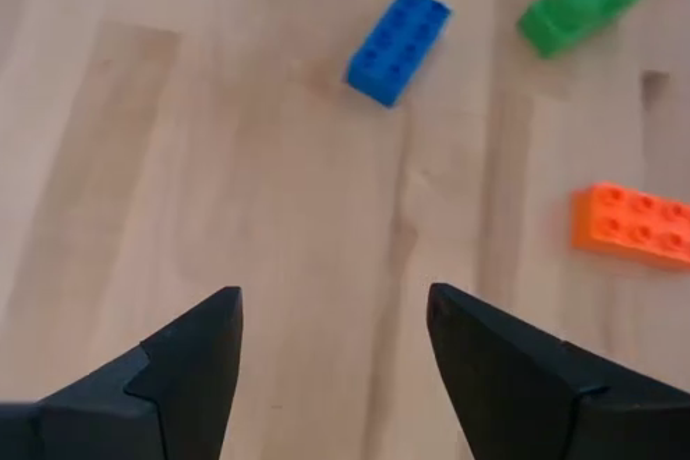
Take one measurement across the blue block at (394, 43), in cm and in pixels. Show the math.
Real size ≈ 3.2 cm
Edge pixels: (374, 29), (421, 61)
Size in the image = sqrt((421 - 374)^2 + (61 - 29)^2) = 57 px
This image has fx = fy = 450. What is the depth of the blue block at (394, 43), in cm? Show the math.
Depth = focal length * real size / size in the image = 450 * 3.2 / 57 = 25.3 cm
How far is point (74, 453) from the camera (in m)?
0.039
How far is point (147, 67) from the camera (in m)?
0.258
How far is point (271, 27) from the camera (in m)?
0.268
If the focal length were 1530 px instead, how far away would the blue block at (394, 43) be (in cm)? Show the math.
Depth = focal length * real size / size in the image = 1530 * 3.2 / 57 = 85.9 cm
